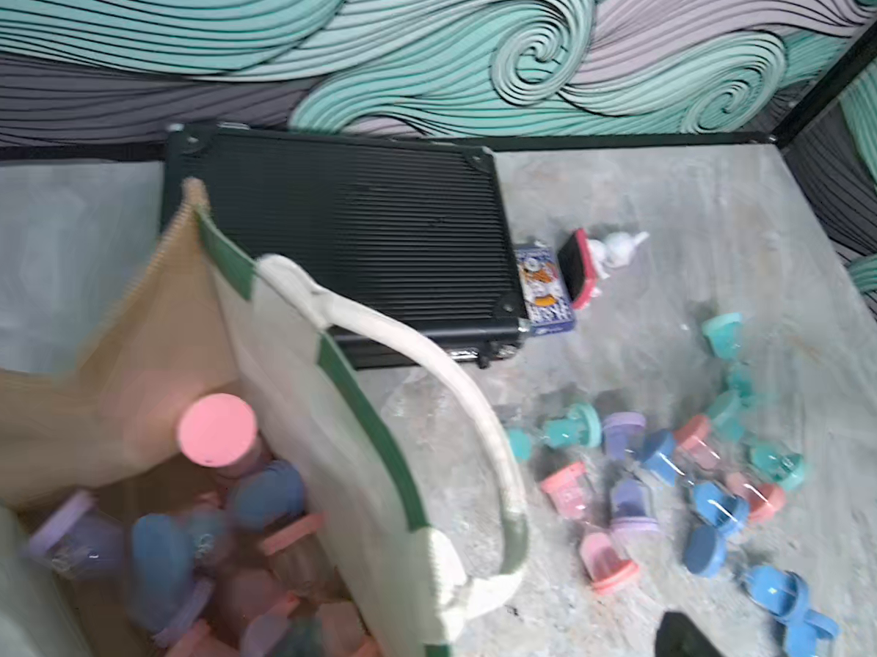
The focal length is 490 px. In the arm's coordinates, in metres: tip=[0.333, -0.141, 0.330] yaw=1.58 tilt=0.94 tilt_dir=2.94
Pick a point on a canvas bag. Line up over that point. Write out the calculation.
Canvas bag: pixel (45, 452)
Where the gripper would land: (414, 615)
Gap right in the image ≈ -0.178 m
Gap up in the image ≈ 0.069 m
Image right, in the arm's axes = (cos(yaw), sin(yaw)) = (cos(1.58), sin(1.58)) = (-0.009, 1.000)
Image up, in the arm's axes = (-sin(yaw), cos(yaw)) = (-1.000, -0.009)
Move = gap right · image right + gap up · image up = -0.178 · (-0.009, 1.000) + 0.069 · (-1.000, -0.009) = (-0.067, -0.179) m
Target = tip + move = (0.333, -0.141) + (-0.067, -0.179) = (0.266, -0.320) m
Distance to move = √((-0.067)² + (-0.179)²) = 0.191 m
Lined up before moving (within 0.02 m)? 0.191 ≥ 0.02, so no
